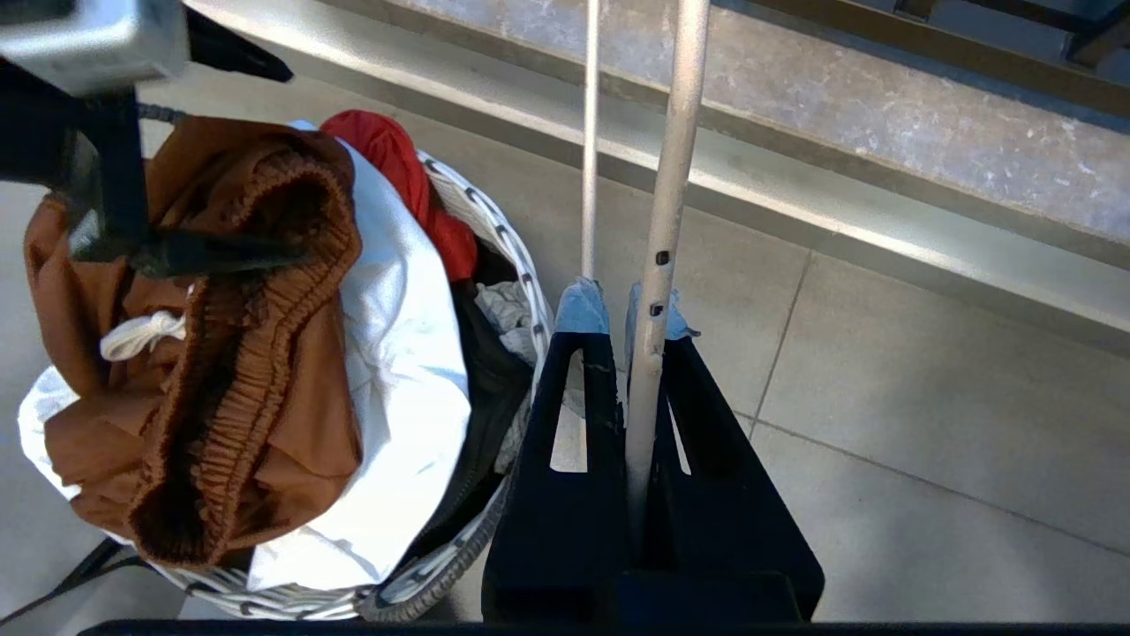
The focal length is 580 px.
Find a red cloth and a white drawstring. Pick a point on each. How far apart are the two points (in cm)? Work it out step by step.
Red cloth: pixel (398, 168), depth ≈ 41.1 cm
White drawstring: pixel (141, 336), depth ≈ 31.7 cm
Gap across the image ≈ 16.5 cm
Depth gap = 41.1 - 31.7 = 9.4 cm
Total distance = √(gap across the image² + depth gap²) = √(16.5² + 9.4²) = 19.0 cm
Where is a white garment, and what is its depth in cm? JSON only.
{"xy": [398, 371], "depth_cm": 39.9}
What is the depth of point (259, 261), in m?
0.29
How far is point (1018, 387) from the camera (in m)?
0.70
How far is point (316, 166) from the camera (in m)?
0.30
